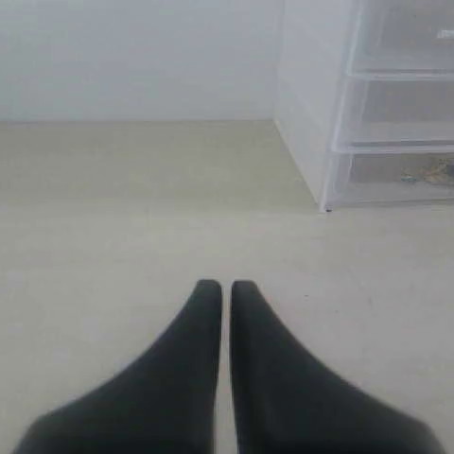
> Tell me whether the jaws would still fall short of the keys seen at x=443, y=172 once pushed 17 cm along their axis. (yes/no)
Yes.
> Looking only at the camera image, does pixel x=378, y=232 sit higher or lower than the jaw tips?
Higher.
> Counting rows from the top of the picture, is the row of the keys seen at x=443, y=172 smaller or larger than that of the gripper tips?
Smaller.
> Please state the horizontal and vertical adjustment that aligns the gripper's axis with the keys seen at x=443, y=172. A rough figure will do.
Right by 22 cm / down by 7 cm.
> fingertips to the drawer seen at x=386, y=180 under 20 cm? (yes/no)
No.
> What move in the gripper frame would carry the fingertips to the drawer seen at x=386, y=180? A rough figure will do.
Right by 16 cm / down by 7 cm / forward by 37 cm.
